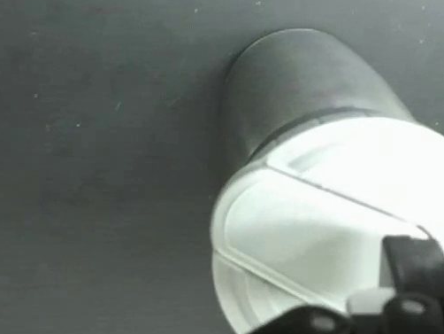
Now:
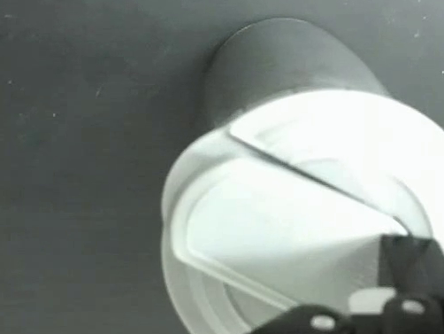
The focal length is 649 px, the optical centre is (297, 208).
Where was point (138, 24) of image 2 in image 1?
[156, 37]
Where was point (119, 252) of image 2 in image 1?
[143, 253]
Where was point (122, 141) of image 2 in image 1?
[143, 148]
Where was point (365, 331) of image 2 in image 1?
on the gripper
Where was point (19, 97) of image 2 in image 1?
[46, 109]
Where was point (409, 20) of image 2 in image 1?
[415, 27]
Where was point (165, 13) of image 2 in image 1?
[182, 27]
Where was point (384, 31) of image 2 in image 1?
[391, 38]
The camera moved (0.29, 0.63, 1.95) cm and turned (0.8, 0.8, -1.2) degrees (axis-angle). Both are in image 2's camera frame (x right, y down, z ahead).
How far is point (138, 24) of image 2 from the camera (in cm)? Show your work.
Match in image 1: (156, 37)
Lens distortion: small
Corrected for the turn = (156, 37) rotated by (-0.8, -0.8, 1.2) degrees = (151, 43)
Shift in y = 43 - 24 = 19 px
Pixels from centre = 43 - 208 = -165 px
Depth = (focal length * move down - pixels from centre * move ahead) / shift = (649 * 0.63 - (-165) * 1.95) / 19 = (408.87 - (-321.75)) / 19 = 730.62 / 19 = 38.5 cm
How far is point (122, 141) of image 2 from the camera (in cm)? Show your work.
Match in image 1: (143, 148)
Lens distortion: small
Corrected for the turn = (143, 148) rotated by (-0.8, -0.8, 1.2) degrees = (135, 154)
Shift in x = 135 - 122 = 13 px
Pixels from centre = 135 - 297 = -162 px
Depth = (focal length * move right - pixels from centre * move ahead) / shift = (649 * 0.29 - (-162) * 1.95) / 13 = (188.21 - (-315.9)) / 13 = 504.11 / 13 = 38.8 cm
